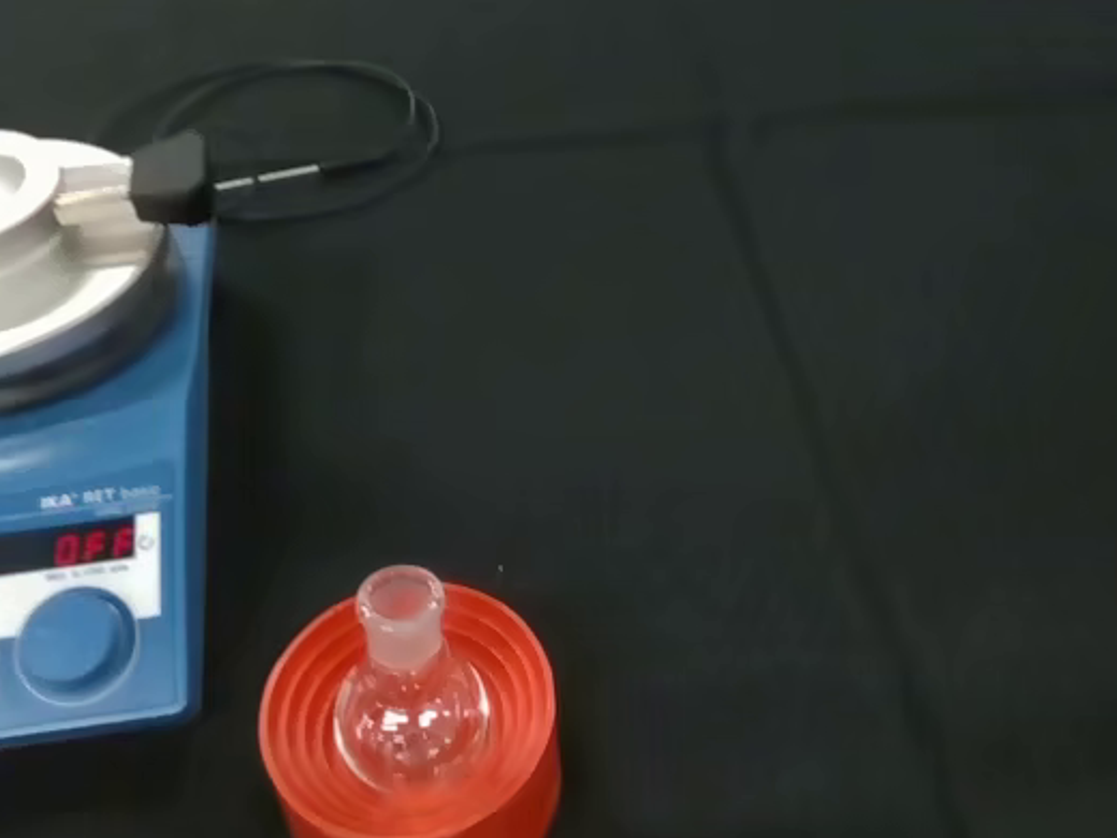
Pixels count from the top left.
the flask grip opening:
4.4 cm.
